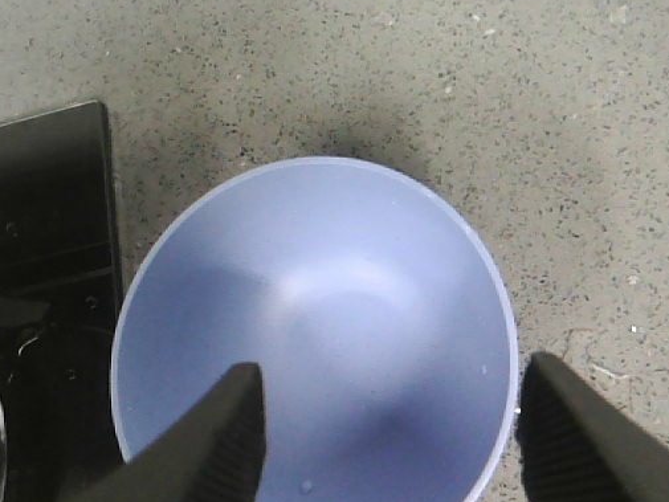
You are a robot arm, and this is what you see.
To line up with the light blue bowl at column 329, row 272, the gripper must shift left.
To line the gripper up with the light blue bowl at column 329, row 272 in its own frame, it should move 3.0 cm to the left and 5.6 cm down.
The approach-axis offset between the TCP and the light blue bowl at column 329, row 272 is 18.1 cm.
